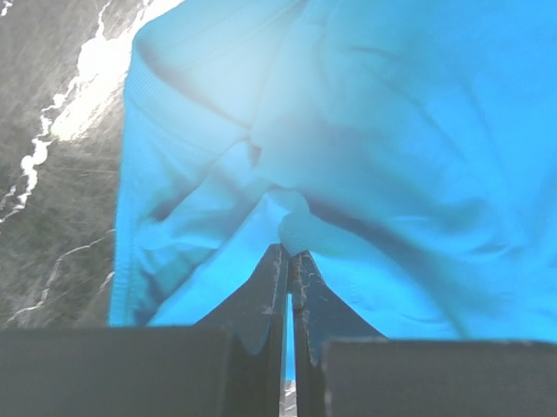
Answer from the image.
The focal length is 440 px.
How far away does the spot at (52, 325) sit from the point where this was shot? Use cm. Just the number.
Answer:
23.9
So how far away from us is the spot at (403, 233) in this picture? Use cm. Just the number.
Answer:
18.4
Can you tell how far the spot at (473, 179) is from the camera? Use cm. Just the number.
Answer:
17.9
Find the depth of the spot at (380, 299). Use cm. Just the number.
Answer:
18.6
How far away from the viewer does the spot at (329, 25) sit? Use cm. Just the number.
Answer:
15.4
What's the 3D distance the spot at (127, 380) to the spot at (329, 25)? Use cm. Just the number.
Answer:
14.7
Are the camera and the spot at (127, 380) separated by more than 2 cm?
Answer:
yes
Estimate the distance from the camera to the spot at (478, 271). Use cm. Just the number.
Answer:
20.0
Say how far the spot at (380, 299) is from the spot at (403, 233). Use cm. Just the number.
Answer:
2.9
